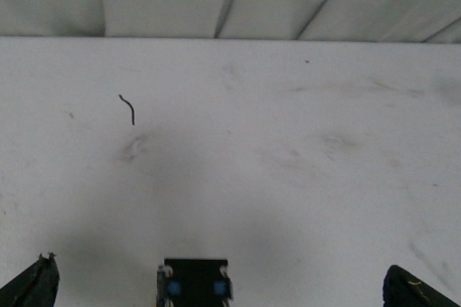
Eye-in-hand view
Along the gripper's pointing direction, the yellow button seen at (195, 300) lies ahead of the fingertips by 0.056 m.
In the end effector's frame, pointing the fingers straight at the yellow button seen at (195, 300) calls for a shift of 0.001 m to the left and 0.074 m down.
